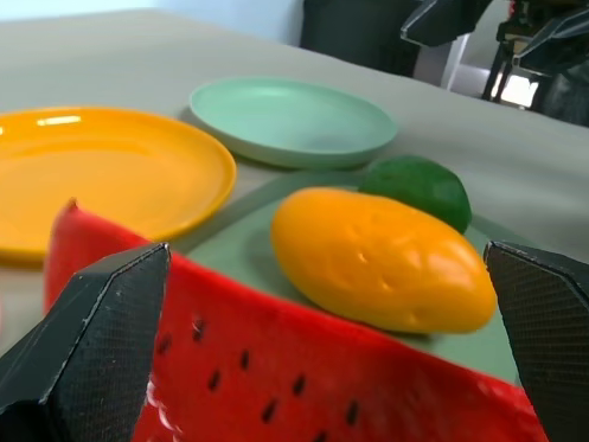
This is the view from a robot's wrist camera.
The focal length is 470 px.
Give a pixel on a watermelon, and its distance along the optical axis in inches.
(311, 382), 5 inches

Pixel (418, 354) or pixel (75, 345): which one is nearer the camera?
pixel (75, 345)

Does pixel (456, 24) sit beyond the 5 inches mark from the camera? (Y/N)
Y

